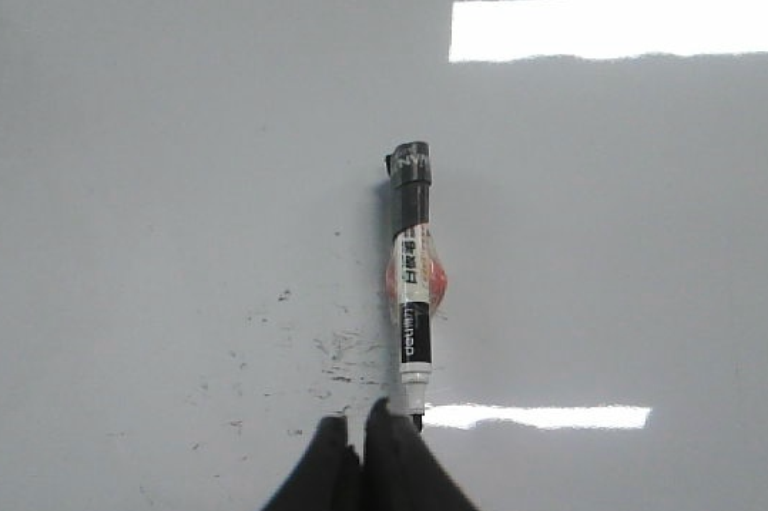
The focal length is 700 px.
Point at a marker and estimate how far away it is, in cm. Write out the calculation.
Location: (416, 278)
Edges: (386, 286), (445, 286)
Apparent size = 445 - 386 = 59 px
Real size ≈ 2.8 cm
Depth = focal length · real size / apparent size = 700 · 2.8 / 59 = 33.2 cm
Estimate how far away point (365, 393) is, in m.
0.338
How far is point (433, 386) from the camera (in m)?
0.338
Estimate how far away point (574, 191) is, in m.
0.358
